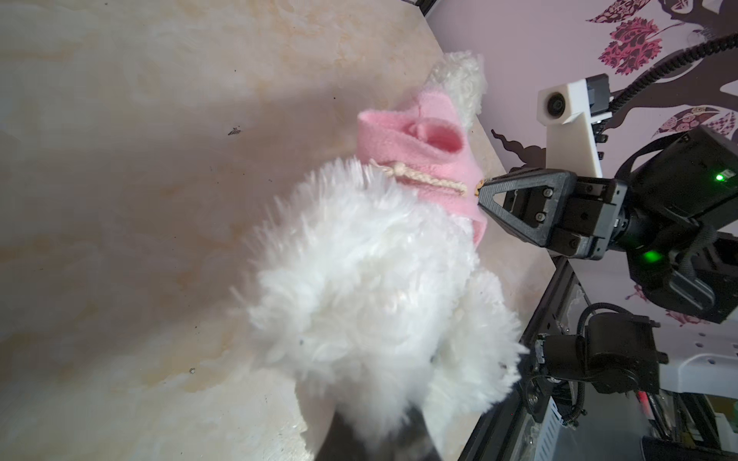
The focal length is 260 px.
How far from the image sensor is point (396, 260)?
0.074 metres

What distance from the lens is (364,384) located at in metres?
0.067

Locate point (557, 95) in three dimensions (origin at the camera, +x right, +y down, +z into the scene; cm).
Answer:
(16.4, -10.3, 23.0)

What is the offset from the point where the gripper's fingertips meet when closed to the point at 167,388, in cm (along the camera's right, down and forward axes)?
(-14.2, 5.9, 8.5)

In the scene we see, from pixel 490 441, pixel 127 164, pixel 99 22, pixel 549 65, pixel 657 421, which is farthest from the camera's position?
pixel 657 421

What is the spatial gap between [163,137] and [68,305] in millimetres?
137

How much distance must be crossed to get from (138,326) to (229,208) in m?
0.105

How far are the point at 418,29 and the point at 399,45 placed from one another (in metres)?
0.136

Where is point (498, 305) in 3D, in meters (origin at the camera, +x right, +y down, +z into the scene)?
(0.048, 0.031, 0.099)

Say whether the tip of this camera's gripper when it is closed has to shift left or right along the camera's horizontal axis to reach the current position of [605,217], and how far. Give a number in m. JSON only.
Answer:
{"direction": "right", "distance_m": 0.190}

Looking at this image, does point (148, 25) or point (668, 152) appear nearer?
point (668, 152)

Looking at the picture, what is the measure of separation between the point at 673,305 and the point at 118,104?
0.533 metres

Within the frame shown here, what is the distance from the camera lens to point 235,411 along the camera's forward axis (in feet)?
0.641

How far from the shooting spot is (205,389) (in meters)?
0.190

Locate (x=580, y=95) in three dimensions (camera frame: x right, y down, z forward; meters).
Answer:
(0.176, -0.098, 0.219)

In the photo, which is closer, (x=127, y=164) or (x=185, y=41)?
(x=127, y=164)

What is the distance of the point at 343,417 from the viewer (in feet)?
0.208

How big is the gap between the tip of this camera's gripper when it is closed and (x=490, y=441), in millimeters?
347

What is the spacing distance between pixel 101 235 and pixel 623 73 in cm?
80.2

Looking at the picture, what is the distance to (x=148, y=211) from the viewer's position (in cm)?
20.6

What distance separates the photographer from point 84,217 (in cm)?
18.4

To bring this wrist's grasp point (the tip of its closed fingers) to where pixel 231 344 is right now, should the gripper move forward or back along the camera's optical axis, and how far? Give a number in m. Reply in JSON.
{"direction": "forward", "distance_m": 0.114}

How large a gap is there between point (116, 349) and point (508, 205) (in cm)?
33.5

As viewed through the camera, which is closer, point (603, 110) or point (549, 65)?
point (603, 110)

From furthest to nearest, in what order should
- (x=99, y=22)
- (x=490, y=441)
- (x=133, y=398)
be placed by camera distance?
(x=490, y=441)
(x=99, y=22)
(x=133, y=398)

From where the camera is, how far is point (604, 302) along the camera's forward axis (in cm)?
56.9

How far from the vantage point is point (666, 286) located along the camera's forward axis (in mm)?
245
